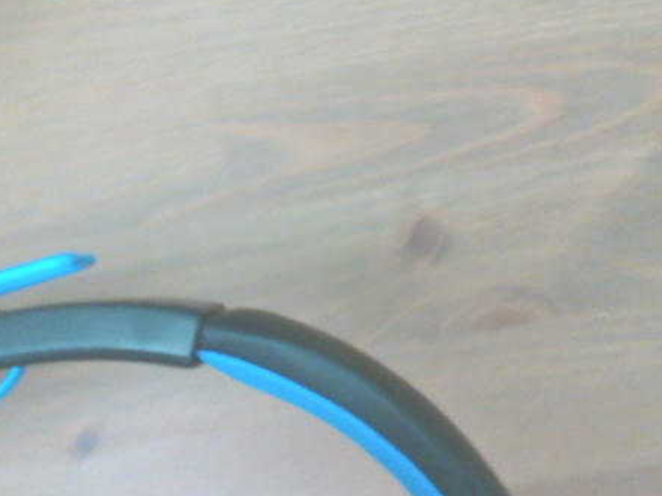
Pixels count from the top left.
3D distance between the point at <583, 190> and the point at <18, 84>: 16.4 centimeters
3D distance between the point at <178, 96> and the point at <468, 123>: 8.3 centimeters
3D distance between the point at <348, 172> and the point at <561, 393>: 8.5 centimeters
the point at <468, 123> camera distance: 26.0 centimeters
